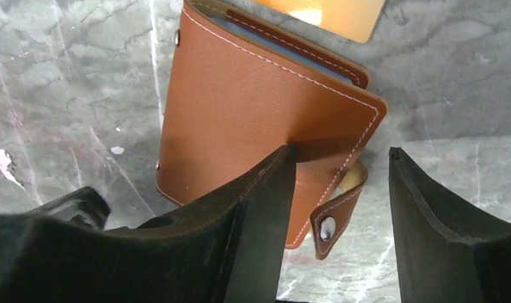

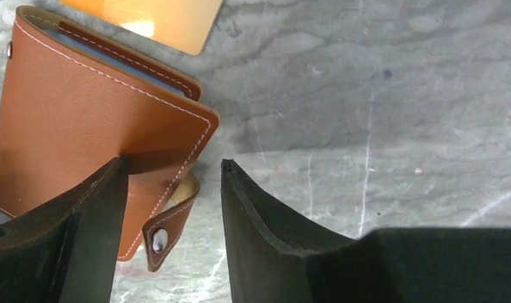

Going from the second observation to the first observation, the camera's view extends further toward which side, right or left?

left

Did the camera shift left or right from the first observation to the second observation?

right

